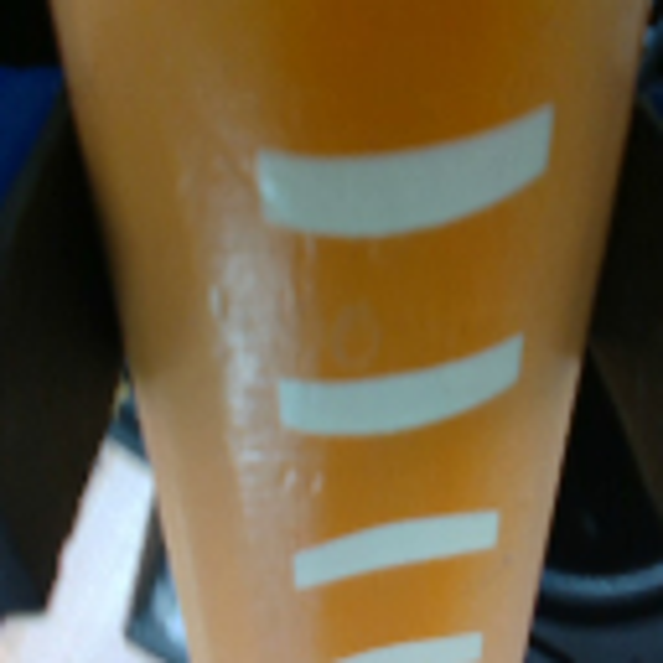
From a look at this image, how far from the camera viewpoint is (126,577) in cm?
33.6

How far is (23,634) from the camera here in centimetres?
34.6

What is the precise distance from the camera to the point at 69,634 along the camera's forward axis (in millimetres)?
347

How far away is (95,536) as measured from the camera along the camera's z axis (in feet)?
1.07

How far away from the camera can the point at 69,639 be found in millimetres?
349

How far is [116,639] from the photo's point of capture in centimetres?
35.1

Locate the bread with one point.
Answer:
(339, 339)
